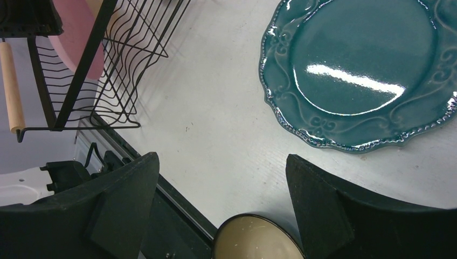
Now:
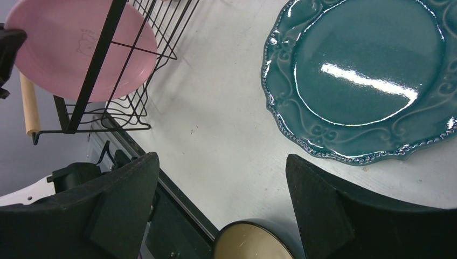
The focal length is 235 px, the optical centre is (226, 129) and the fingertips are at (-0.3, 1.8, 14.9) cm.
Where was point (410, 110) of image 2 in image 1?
[406, 99]
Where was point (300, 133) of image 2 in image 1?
[299, 124]
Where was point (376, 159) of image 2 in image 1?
[375, 147]
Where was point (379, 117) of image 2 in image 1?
[376, 106]
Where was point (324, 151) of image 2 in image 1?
[324, 141]
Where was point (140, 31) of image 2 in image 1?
[131, 28]
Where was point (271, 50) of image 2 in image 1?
[268, 45]
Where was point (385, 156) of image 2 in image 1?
[384, 143]
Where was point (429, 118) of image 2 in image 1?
[425, 105]
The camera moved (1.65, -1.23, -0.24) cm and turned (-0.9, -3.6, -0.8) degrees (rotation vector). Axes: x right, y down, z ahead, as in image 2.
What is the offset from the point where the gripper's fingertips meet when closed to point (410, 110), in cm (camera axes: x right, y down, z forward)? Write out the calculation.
In image 1: (406, 99)
Lens distortion: small
Without the rotation = (406, 99) rotated by (0.9, 3.6, 0.8) degrees = (432, 96)
Parallax in x = 432 - 410 = 22 px
Pixels from centre = 432 - 226 = 206 px
Depth = (focal length * move right - pixels from centre * move ahead) / parallax = (235 * 1.65 - 206 * (-0.24)) / 22 = (387.75 - (-49.44)) / 22 = 437.19 / 22 = 19.9 cm
Right of the camera ~ 15.8 cm
Down from the camera ~ -1.6 cm
From the fingertips = (right, down, depth) - fingertips = (15.8, -1.6, 19.9) - (-0.3, 1.8, 14.9) = (16.1, -3.4, 5.0) cm
Between the fingers? no
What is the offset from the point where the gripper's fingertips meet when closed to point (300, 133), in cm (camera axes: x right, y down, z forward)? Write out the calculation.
In image 1: (299, 124)
Lens distortion: small
Without the rotation = (299, 124) rotated by (0.9, 3.6, 0.8) degrees = (316, 121)
Parallax in x = 316 - 300 = 16 px
Pixels from centre = 316 - 226 = 90 px
Depth = (focal length * move right - pixels from centre * move ahead) / parallax = (235 * 1.65 - 90 * (-0.24)) / 16 = (387.75 - (-21.6)) / 16 = 409.35 / 16 = 25.6 cm
Right of the camera = (x - centre x) * depth / focal length = (300 - 226) * 25.6 / 235 = 8.1 cm
Down from the camera = (y - centre y) * depth / focal length = (133 - 129) * 25.6 / 235 = 0.4 cm
From the fingertips = (right, down, depth) - fingertips = (8.1, 0.4, 25.6) - (-0.3, 1.8, 14.9) = (8.4, -1.4, 10.7) cm
Between the fingers? no
